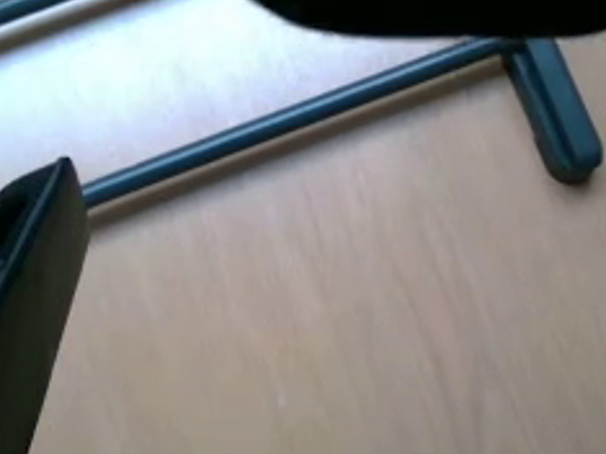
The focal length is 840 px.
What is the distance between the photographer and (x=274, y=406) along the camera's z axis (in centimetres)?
63.8

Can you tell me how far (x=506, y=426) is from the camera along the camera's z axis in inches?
25.05

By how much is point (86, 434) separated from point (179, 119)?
0.820ft

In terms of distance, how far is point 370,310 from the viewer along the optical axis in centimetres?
64.8

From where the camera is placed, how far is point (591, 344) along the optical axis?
0.645m

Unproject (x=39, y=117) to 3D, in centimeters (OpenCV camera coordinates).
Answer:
(-20.7, -8.6, 67.2)

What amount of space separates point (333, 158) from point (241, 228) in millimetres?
91

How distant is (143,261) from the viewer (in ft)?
2.146

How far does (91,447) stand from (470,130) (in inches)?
14.92

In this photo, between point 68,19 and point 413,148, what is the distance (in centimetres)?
29.5

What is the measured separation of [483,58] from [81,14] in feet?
1.059

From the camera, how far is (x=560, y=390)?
25.21 inches

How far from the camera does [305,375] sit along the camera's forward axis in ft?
2.103

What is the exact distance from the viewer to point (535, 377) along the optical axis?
25.26 inches

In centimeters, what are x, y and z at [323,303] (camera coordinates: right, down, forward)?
(1.6, 5.9, 64.9)

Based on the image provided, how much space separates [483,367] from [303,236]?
0.171 metres

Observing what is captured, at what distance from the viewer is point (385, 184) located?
0.662 metres

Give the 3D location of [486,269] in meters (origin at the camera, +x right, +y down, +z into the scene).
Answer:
(0.142, 0.033, 0.653)
